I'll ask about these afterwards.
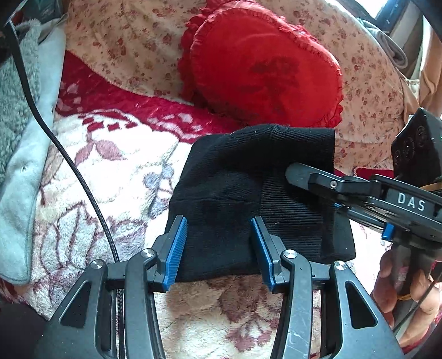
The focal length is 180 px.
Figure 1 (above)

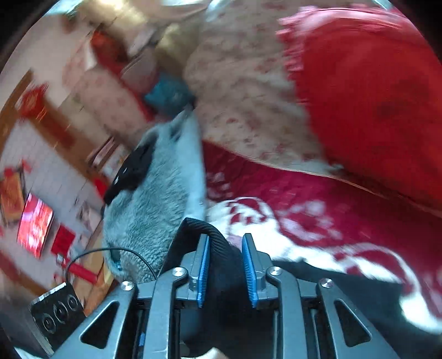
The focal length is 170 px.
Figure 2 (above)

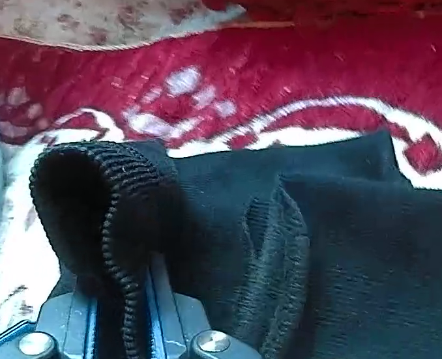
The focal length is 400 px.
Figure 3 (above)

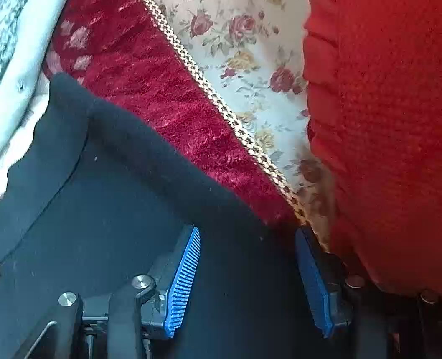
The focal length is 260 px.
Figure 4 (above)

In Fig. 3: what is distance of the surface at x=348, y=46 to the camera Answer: Around 25.8 cm.
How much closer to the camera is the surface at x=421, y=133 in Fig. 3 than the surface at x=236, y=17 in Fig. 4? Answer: 3.4 cm.
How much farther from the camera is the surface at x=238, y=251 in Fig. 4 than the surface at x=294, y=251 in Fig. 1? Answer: 4.2 cm.
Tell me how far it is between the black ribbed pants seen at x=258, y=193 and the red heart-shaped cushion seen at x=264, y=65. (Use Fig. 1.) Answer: Around 28.5 cm.
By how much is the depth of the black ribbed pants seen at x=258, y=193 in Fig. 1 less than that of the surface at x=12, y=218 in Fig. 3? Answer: 21.8 cm.
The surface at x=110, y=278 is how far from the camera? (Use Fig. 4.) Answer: Around 11.7 cm.
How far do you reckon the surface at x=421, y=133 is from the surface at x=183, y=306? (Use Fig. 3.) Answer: Around 16.6 cm.
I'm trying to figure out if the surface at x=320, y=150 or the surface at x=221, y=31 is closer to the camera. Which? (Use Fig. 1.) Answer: The surface at x=320, y=150.
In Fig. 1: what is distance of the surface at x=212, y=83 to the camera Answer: Around 31.7 cm.
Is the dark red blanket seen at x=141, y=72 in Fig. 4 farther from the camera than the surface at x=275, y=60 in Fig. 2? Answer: No.
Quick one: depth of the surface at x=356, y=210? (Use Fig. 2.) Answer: Around 18.9 cm.
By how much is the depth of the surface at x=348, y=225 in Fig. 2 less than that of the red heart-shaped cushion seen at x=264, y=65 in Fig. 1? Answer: 10.0 cm.
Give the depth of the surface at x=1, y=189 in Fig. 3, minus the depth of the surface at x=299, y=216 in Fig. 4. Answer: 24.8 cm.
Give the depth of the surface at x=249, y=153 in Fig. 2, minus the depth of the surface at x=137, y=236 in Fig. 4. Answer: 32.1 cm.
